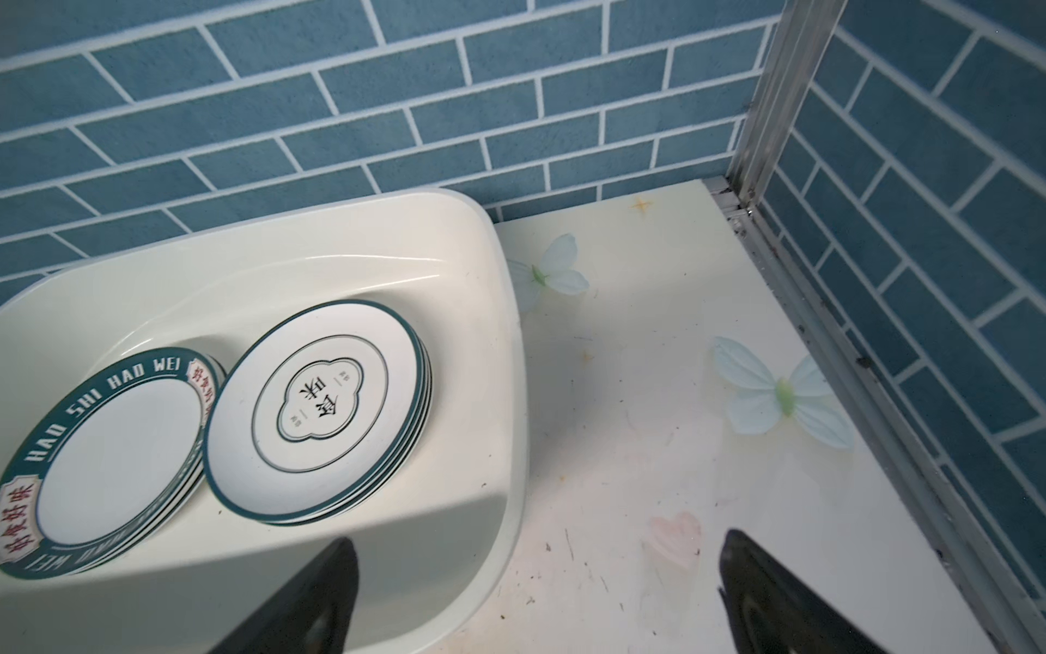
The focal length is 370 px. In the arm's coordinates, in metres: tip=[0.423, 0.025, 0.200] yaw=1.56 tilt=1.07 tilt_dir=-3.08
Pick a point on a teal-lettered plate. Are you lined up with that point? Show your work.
Teal-lettered plate: at (119, 447)
Where the gripper would land if it went straight down: (561, 585)
Gap right in the image ≈ -0.389 m
Gap up in the image ≈ 0.094 m
Image right, in the arm's axes = (cos(yaw), sin(yaw)) = (cos(1.56), sin(1.56)) = (0.011, 1.000)
Image up, in the arm's axes = (-sin(yaw), cos(yaw)) = (-1.000, 0.011)
Move = gap right * image right + gap up * image up = -0.389 * (0.011, 1.000) + 0.094 * (-1.000, 0.011) = (-0.098, -0.388) m
New position = tip + move = (0.423, 0.025) + (-0.098, -0.388) = (0.325, -0.363) m
Distance to move = sqrt((-0.098)^2 + (-0.388)^2) = 0.400 m
Lined up (within 0.02 m)? 0.400 >= 0.02, so no
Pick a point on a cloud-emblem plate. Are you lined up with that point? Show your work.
Cloud-emblem plate: at (319, 399)
Where the gripper would land if it went straight down: (561, 585)
Gap right in the image ≈ -0.207 m
Gap up in the image ≈ 0.128 m
Image right, in the arm's axes = (cos(yaw), sin(yaw)) = (cos(1.56), sin(1.56)) = (0.011, 1.000)
Image up, in the arm's axes = (-sin(yaw), cos(yaw)) = (-1.000, 0.011)
Move = gap right * image right + gap up * image up = -0.207 * (0.011, 1.000) + 0.128 * (-1.000, 0.011) = (-0.130, -0.206) m
New position = tip + move = (0.423, 0.025) + (-0.130, -0.206) = (0.293, -0.181) m
Distance to move = sqrt((-0.130)^2 + (-0.206)^2) = 0.244 m
Lined up (within 0.02 m)? 0.244 >= 0.02, so no
